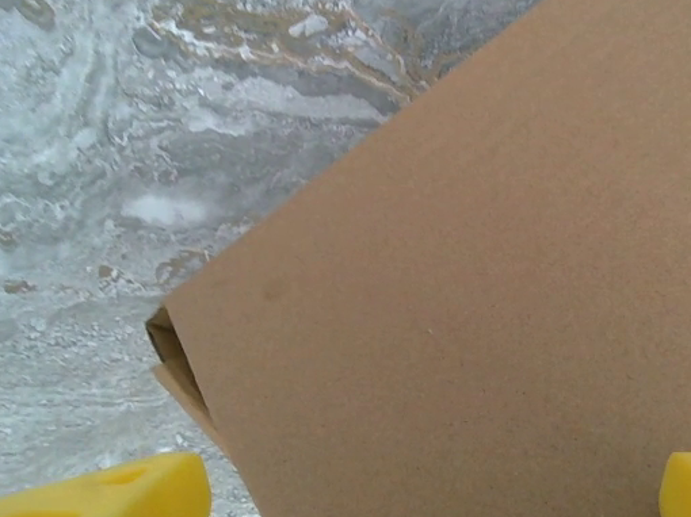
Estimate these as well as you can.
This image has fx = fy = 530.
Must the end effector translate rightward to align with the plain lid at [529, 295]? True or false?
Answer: true
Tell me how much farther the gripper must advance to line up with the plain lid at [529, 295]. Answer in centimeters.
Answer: about 5.3 centimetres
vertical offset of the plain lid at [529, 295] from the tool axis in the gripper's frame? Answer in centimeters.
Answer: 1.0 centimetres up
